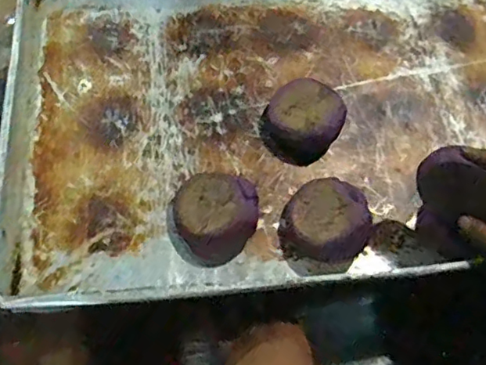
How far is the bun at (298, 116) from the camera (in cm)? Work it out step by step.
Edge pixels: (328, 85), (276, 156)
True size ≈ 9.4 cm
Size in pixels = √((328 - 276)² + (156 - 85)²) = 88 px
Focal length ≈ 550 px
Depth = focal length × true size / size in pixels = 550 × 9.4 / 88 = 58.8 cm
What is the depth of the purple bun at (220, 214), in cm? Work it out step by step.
Edge pixels: (215, 171), (215, 266)
True size ≈ 9.0 cm
Size in pixels = 266 - 171 = 95 px
Depth = focal length × true size / size in pixels = 550 × 9.0 / 95 = 52.1 cm
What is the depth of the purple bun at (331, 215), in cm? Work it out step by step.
Edge pixels: (279, 220), (372, 220)
True size ≈ 8.8 cm
Size in pixels = 372 - 279 = 93 px
Depth = focal length × true size / size in pixels = 550 × 8.8 / 93 = 52.0 cm
